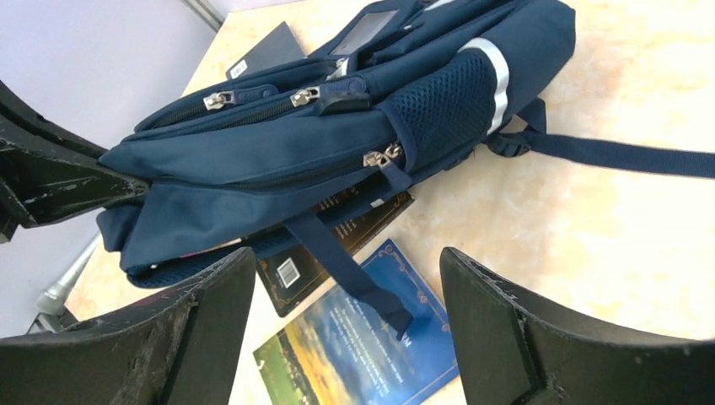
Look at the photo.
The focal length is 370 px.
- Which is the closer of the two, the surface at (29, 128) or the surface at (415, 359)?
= surface at (29, 128)
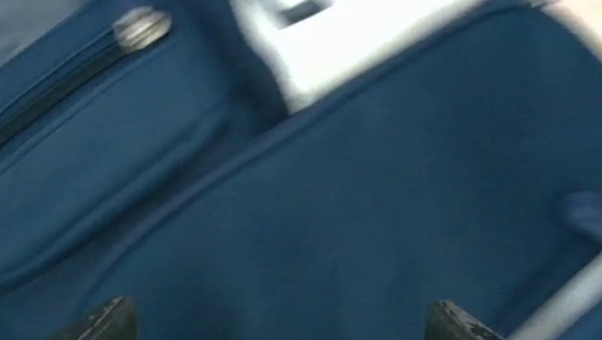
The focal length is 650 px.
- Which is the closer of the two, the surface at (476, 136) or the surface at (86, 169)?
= surface at (86, 169)
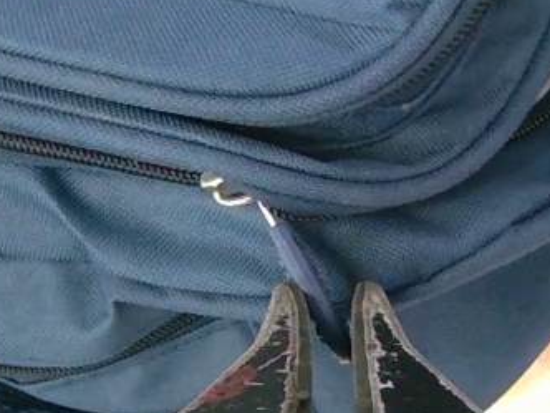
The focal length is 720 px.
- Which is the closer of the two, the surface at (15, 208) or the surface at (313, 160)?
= surface at (313, 160)
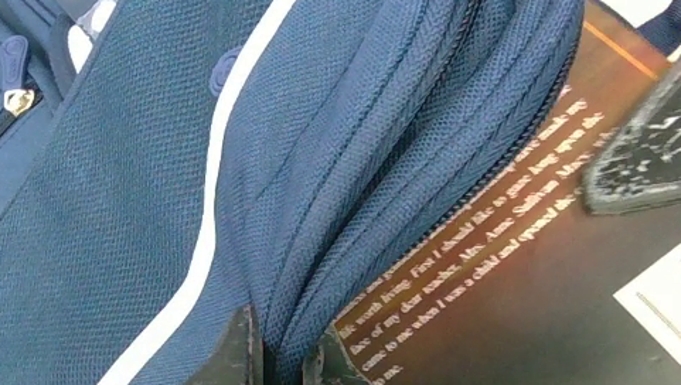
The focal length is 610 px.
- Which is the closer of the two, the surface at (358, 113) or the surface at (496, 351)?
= surface at (358, 113)
